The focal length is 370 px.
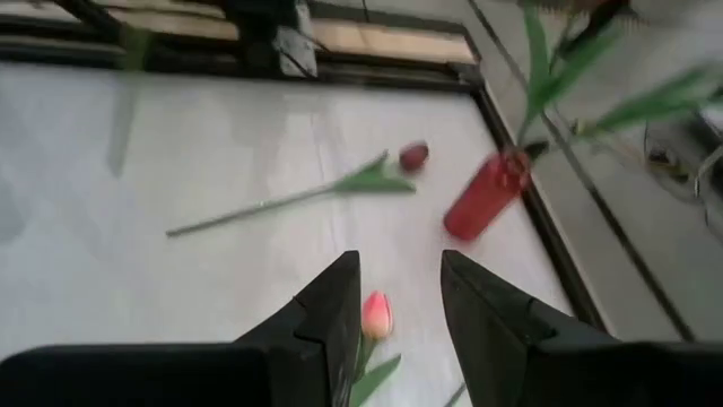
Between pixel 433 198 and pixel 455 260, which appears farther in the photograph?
pixel 433 198

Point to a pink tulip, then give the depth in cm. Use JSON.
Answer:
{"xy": [375, 314], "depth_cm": 34.6}

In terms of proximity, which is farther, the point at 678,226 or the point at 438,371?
the point at 678,226

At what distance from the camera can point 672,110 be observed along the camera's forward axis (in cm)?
27.1

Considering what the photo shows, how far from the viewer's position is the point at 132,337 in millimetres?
319

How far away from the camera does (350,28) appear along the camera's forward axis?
26.27 inches

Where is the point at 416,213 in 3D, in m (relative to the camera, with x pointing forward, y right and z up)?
(0.472, 0.065, -0.009)

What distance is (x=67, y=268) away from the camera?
33.8 centimetres

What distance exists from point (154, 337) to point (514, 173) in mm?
376

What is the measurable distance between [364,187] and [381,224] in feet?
0.18

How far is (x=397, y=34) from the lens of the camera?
0.70m

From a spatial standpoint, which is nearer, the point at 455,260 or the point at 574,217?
the point at 455,260

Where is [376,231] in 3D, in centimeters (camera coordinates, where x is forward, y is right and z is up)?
(44.3, 1.3, -3.1)

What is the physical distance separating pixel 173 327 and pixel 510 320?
34.6 centimetres

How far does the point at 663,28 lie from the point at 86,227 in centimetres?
464.0

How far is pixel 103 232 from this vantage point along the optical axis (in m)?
0.36

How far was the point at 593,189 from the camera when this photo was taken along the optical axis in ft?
6.42

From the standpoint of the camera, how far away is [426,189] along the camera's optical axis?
0.50 metres
